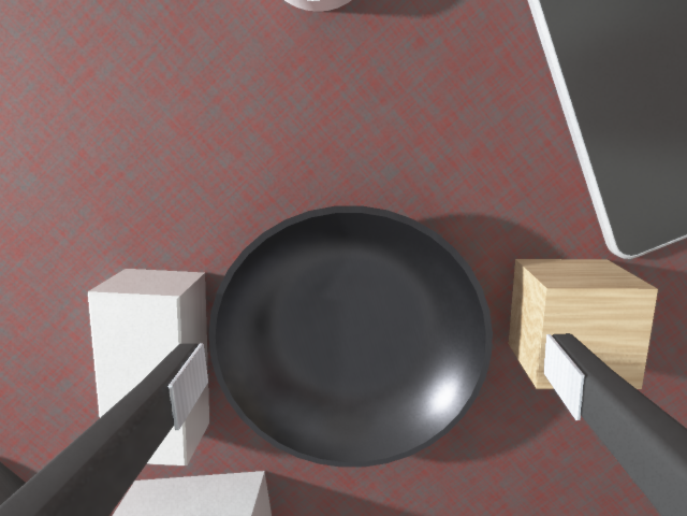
Query: Find the distance between the bowl at (350, 337) and the camera. (Unit: mm) Answer in a sentence.
Result: The image puts the bowl at (350, 337) at a depth of 252 mm.
Query: The block at (144, 337) is how far from the camera (mm)? Answer in a sentence.
Result: In this image, the depth of the block at (144, 337) is roughly 222 mm.
Query: Tell me if the phone at (648, 116) is nearer to the camera than 87 mm.
Result: No.
Query: Checking: how far is the spot at pixel (340, 506) from my camera right now (mm)? Answer in a sentence.
Result: The spot at pixel (340, 506) sits 284 mm from the camera.
Query: In this picture, how far from the camera is the cube at (581, 311) (mm)? Answer in a sentence.
Result: The cube at (581, 311) is at a depth of 201 mm.
